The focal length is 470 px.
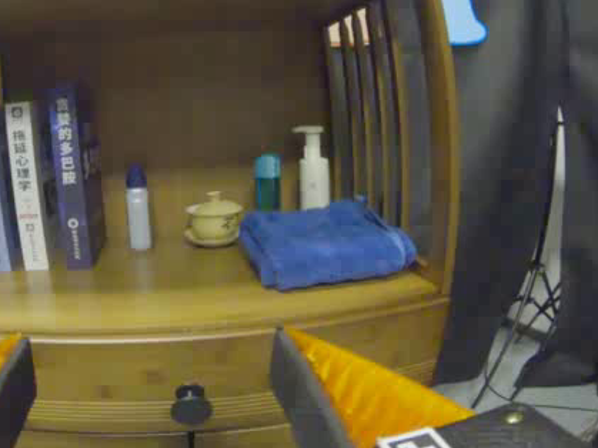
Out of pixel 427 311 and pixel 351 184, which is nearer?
pixel 427 311

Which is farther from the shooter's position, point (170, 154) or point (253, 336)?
point (170, 154)

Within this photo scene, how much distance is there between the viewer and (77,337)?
401 mm

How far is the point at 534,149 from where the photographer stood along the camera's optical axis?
108.8 centimetres

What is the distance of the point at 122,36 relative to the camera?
649mm

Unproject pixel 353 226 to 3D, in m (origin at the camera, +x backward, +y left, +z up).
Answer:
(-0.595, -0.070, -0.004)

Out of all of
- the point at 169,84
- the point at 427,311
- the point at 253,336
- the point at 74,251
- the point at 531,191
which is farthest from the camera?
the point at 531,191

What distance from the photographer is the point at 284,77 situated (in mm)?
762

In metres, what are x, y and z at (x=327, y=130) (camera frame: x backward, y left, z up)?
(-0.794, -0.053, 0.181)

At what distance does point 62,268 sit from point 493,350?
1451mm

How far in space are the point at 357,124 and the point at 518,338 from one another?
1402 millimetres

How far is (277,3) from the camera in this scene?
1.861 ft

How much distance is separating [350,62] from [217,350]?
509mm

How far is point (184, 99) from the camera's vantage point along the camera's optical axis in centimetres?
72.3

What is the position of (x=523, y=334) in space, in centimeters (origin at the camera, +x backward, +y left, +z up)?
(-161.8, -89.7, -50.1)

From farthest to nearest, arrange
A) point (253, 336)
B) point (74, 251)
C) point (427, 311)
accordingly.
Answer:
point (74, 251) > point (427, 311) > point (253, 336)

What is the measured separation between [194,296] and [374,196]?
0.310 meters

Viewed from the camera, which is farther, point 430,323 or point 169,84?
point 169,84

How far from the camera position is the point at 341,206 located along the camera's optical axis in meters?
0.657

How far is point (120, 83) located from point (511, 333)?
4.883 ft

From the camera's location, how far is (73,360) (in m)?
0.402

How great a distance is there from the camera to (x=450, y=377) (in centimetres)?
130.6

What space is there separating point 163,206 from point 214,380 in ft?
1.322
